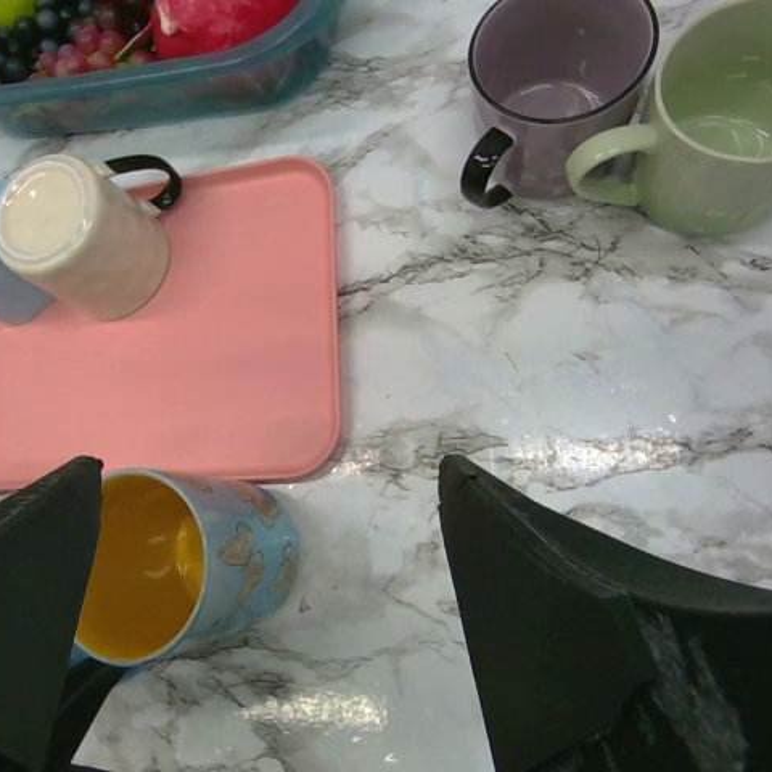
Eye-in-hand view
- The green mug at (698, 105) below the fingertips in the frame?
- no
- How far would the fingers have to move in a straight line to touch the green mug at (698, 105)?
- 14.0 inches
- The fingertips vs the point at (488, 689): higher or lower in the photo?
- higher
